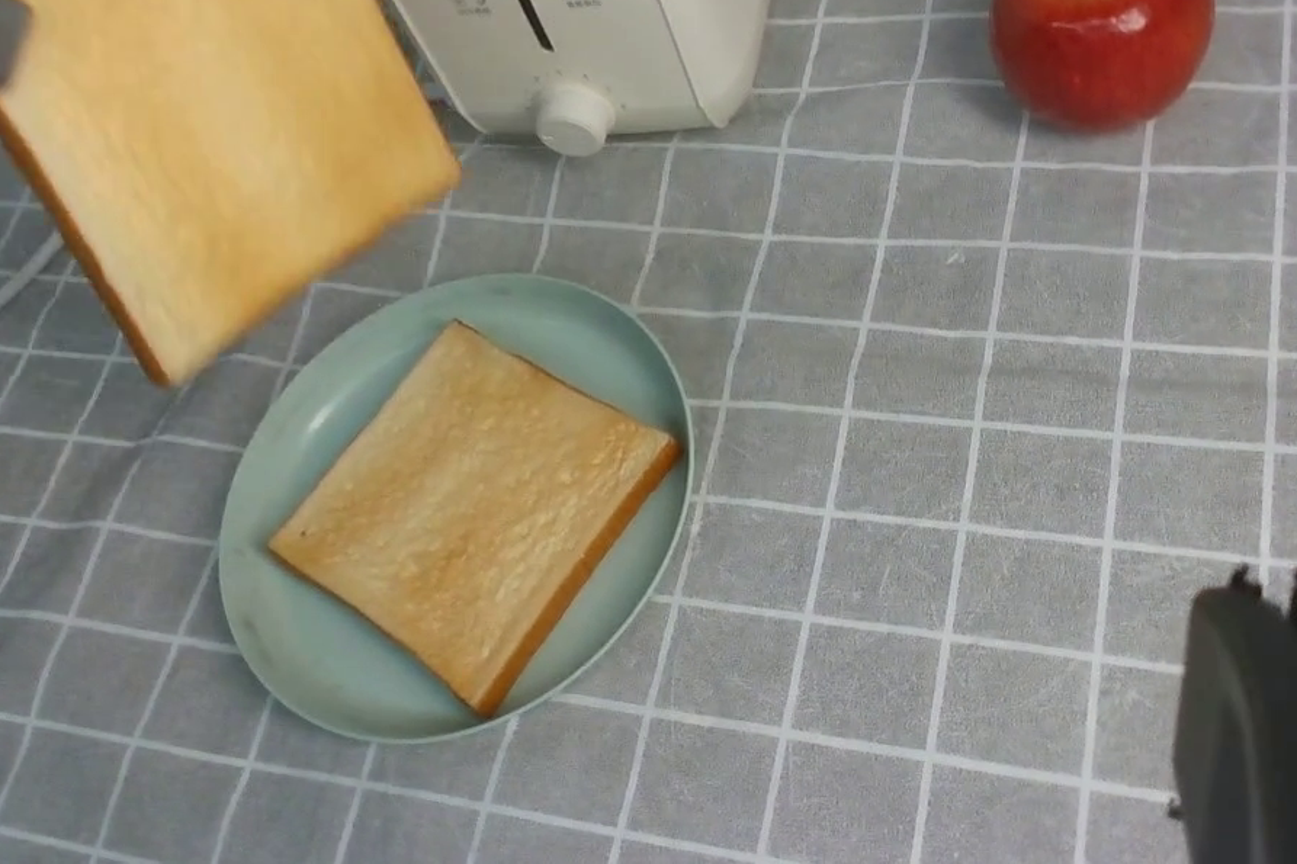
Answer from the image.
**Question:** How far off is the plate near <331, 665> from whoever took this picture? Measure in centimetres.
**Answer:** 48.5 centimetres

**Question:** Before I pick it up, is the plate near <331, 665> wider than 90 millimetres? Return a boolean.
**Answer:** true

